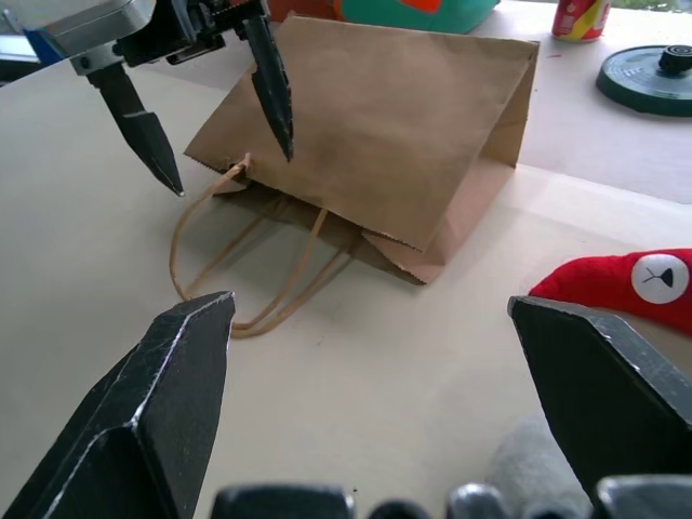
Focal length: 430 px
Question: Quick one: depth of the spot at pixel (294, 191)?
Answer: Approx. 282 mm

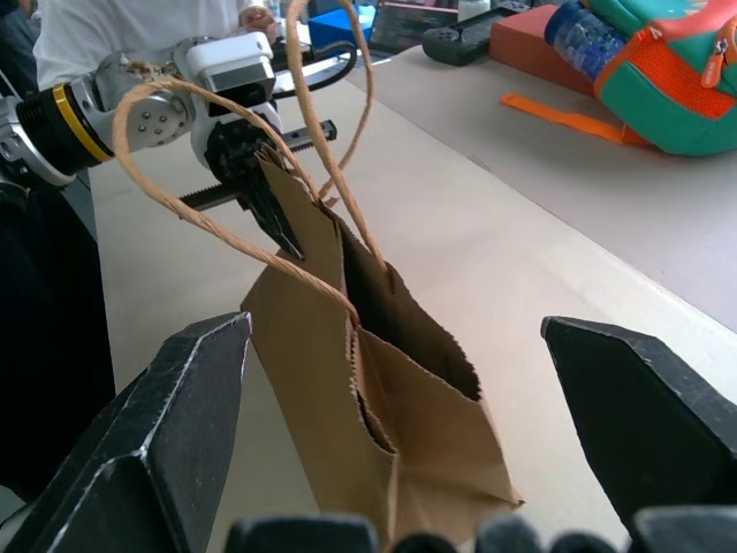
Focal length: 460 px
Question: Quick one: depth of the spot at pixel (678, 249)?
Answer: Approx. 354 mm

